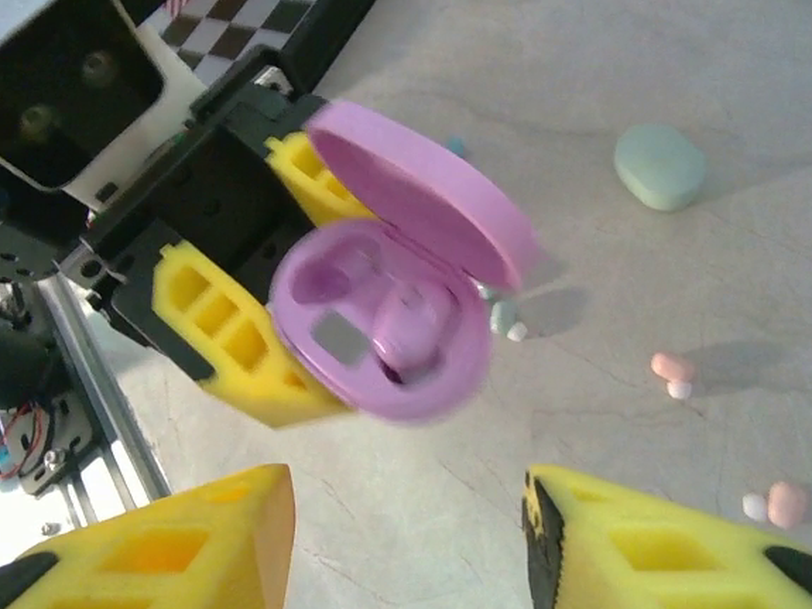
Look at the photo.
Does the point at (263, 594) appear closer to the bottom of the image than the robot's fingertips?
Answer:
Yes.
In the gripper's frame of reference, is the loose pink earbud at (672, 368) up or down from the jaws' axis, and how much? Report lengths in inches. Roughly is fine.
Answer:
Down by 4 inches.
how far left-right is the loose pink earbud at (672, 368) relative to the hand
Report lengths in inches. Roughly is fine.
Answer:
Right by 6 inches.
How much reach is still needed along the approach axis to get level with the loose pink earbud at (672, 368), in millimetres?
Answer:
181 millimetres.
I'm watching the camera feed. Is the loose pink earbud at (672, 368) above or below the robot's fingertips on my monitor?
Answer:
Above.
